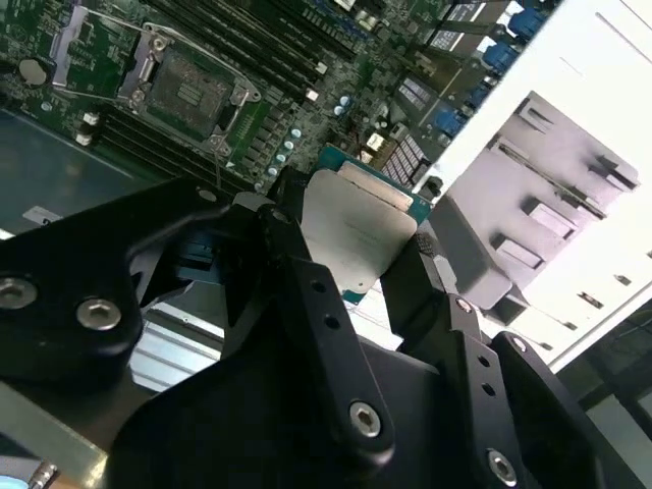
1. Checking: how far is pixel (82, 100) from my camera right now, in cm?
34.0
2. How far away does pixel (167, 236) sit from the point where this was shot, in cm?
8.9
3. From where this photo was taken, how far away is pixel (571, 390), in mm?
1721
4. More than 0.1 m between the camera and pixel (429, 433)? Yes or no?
No
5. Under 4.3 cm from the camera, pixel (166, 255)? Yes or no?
No
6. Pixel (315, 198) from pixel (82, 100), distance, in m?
0.303
